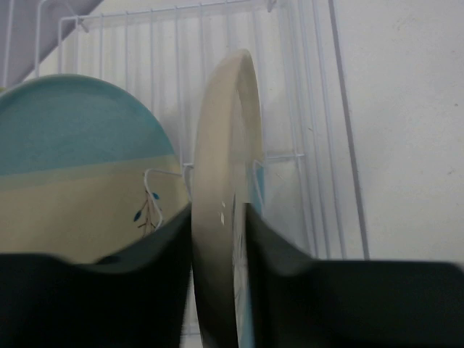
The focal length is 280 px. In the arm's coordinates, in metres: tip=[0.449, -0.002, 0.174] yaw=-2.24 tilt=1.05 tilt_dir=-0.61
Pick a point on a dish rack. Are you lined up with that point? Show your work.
Dish rack: at (290, 80)
Where the gripper would land if it went straight down: (219, 209)
Offset right in the picture ≈ 0.056 m
Offset up in the picture ≈ 0.158 m
Picture right, in the arm's axes = (cos(yaw), sin(yaw)) = (cos(-2.24), sin(-2.24)) = (-0.620, -0.784)
Picture up, in the arm's axes = (-sin(yaw), cos(yaw)) = (0.784, -0.620)
Move = offset right × picture right + offset up × picture up = 0.056 × (-0.620, -0.784) + 0.158 × (0.784, -0.620) = (0.089, -0.142) m
Target = tip + move = (0.449, -0.002) + (0.089, -0.142) = (0.538, -0.144) m
Length of the move = √(0.089² + (-0.142)²) = 0.168 m
Lined up (within 0.02 m)? 0.168 ≥ 0.02, so no
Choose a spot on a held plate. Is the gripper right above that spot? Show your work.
Held plate: at (226, 130)
Where the gripper would land if it went straight down: (219, 209)
Offset right in the picture ≈ 0.008 m
Offset up in the picture ≈ 0.029 m
Picture right, in the arm's axes = (cos(yaw), sin(yaw)) = (cos(-2.24), sin(-2.24)) = (-0.620, -0.784)
Picture up, in the arm's axes = (-sin(yaw), cos(yaw)) = (0.784, -0.620)
Move = offset right × picture right + offset up × picture up = 0.008 × (-0.620, -0.784) + 0.029 × (0.784, -0.620) = (0.018, -0.024) m
Target = tip + move = (0.449, -0.002) + (0.018, -0.024) = (0.467, -0.026) m
Length of the move = √(0.018² + (-0.024)²) = 0.030 m
Lined up (within 0.02 m)? 0.030 ≥ 0.02, so no
